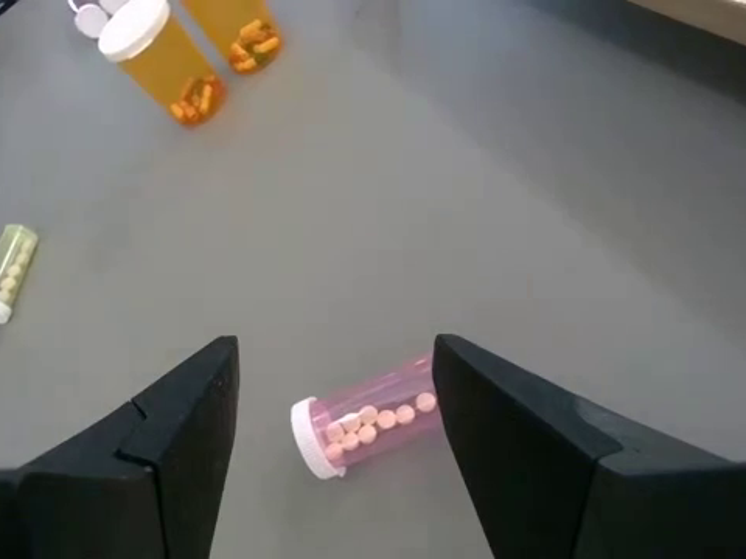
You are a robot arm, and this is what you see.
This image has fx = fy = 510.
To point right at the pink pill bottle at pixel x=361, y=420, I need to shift 0.4 inches to the right and 1.9 inches down.
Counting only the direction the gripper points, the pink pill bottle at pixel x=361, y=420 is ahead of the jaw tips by 1.8 inches.
